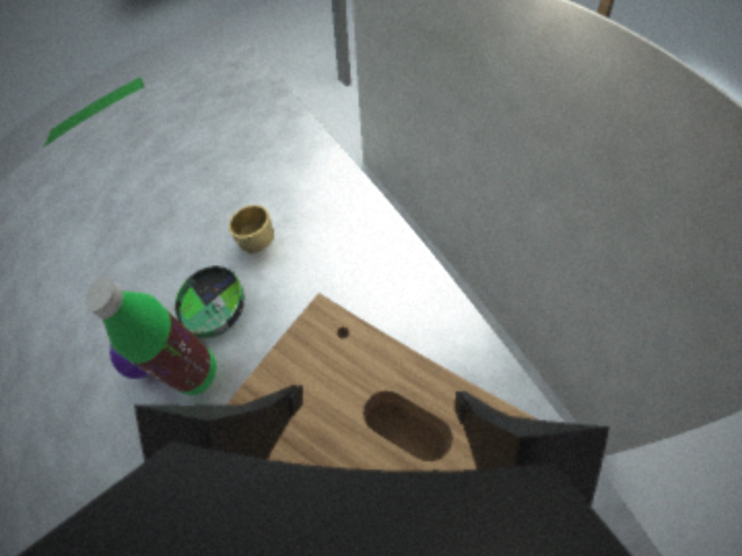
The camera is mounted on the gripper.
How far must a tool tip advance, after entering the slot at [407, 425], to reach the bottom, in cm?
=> 4.3
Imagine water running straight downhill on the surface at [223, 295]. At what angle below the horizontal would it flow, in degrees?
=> 1
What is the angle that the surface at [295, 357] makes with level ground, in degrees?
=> 0
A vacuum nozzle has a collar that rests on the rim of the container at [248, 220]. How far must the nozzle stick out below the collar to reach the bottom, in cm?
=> 2.7
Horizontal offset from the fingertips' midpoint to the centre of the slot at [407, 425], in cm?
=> 1.7
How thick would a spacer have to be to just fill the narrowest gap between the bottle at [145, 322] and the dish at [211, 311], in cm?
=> 0.8
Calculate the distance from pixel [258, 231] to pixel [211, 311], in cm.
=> 11.0
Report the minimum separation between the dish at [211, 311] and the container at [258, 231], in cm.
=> 3.5
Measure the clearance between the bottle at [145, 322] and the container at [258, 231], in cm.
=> 12.8
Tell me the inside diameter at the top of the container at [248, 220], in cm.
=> 4.8
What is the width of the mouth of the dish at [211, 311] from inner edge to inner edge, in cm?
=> 8.6
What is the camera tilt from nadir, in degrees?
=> 33
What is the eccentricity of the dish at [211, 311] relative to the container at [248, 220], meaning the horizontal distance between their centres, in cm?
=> 10.6
